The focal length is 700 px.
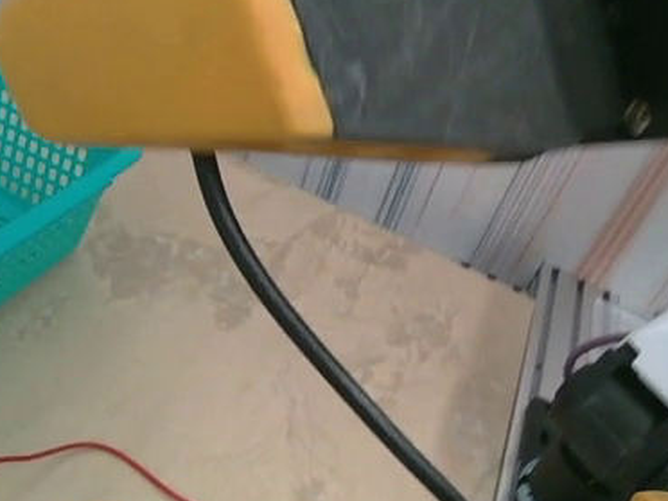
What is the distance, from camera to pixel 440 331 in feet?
2.04

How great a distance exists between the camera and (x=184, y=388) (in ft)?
1.63

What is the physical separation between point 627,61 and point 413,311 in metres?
0.54

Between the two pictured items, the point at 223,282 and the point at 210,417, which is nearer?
the point at 210,417

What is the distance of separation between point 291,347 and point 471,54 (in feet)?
1.59

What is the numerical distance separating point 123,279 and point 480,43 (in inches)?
20.24

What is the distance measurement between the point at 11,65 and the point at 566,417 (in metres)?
0.40

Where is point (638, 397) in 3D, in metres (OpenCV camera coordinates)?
(0.179, 0.087, 0.399)

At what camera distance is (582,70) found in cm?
9.6

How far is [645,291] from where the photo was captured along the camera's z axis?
0.73 metres

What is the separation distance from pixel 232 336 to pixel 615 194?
0.41 meters

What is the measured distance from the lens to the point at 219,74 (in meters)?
0.08

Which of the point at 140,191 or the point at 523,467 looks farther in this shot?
the point at 140,191

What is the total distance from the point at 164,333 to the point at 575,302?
422 mm

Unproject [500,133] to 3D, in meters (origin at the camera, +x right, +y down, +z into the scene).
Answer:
(0.021, -0.014, 0.086)

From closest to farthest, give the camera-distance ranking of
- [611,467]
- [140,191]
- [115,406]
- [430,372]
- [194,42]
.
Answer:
1. [194,42]
2. [611,467]
3. [115,406]
4. [430,372]
5. [140,191]

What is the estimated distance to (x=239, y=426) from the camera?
485 millimetres

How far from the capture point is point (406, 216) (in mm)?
782

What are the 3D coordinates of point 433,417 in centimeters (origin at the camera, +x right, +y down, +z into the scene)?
(7.8, 13.1, 54.1)

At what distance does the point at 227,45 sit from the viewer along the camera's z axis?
7.4 centimetres

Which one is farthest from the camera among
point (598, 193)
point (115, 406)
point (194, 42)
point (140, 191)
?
point (598, 193)

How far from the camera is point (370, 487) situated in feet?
1.56
